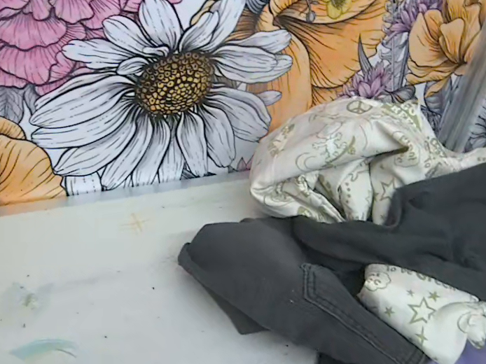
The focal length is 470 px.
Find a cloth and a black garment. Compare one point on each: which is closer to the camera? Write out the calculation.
Cloth: at (440, 317), depth ≈ 42.6 cm
Black garment: at (473, 229), depth ≈ 53.5 cm
Comparison: 42.6 < 53.5
Answer: cloth
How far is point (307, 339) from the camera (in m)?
0.42
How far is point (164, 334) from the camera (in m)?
0.46
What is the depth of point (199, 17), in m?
0.57
